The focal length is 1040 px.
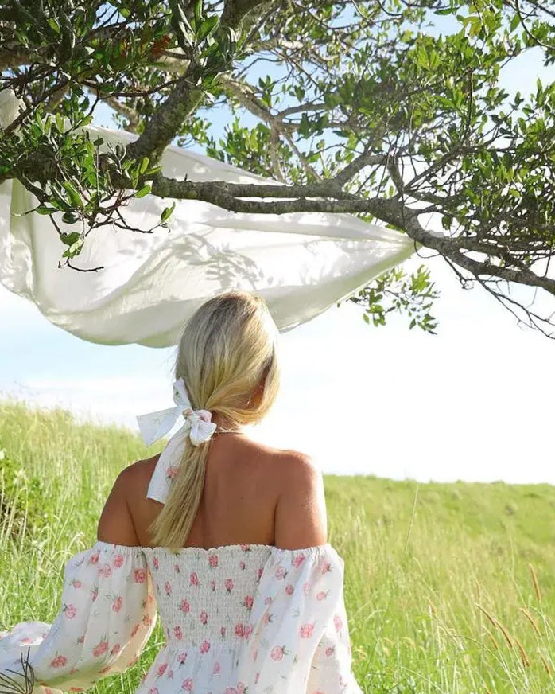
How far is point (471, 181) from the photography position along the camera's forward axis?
4.88 metres

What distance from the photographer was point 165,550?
268 cm

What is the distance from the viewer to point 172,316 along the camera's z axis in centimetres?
648

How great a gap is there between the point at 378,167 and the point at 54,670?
11.3ft

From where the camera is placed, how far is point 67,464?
364 inches

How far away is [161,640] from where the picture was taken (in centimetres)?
535

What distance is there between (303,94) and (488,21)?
5.21 ft

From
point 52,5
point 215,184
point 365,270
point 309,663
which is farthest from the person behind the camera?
point 365,270

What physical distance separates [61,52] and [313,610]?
6.33 feet

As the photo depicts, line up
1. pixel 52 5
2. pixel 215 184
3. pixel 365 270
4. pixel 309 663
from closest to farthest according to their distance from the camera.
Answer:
pixel 309 663 → pixel 52 5 → pixel 215 184 → pixel 365 270

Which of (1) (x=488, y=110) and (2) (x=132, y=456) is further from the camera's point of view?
(2) (x=132, y=456)

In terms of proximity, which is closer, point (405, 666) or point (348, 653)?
point (348, 653)

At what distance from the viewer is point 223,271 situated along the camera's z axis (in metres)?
6.53

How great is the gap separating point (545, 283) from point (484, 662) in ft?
7.28

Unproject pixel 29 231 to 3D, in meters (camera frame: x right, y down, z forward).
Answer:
(-1.46, -0.68, 6.10)

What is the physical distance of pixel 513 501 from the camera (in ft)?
60.6

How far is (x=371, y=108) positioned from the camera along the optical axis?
580 centimetres

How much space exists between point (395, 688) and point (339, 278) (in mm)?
2497

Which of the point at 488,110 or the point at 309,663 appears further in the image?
the point at 488,110

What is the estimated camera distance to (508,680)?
209 inches

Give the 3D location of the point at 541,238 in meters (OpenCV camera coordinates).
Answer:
(1.16, -0.47, 4.75)

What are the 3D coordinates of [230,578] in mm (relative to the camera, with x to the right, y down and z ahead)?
(-118, 589, 2597)

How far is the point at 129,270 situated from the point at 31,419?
5253 mm
